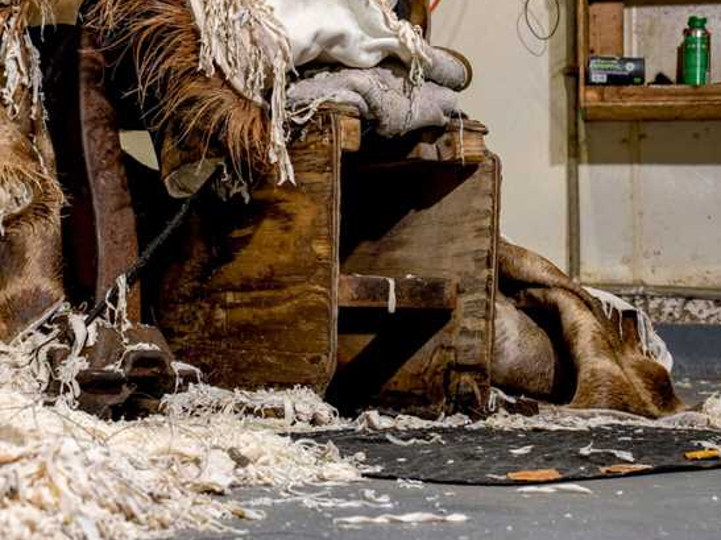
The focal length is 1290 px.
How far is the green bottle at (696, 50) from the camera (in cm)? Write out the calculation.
Edges: (695, 14), (693, 86)
True span ≈ 19.1 cm
Apparent span = √((695 - 693)² + (86 - 14)²) = 72 px
Depth = focal length × true span / apparent span = 1290 × 19.1 / 72 = 342.2 cm
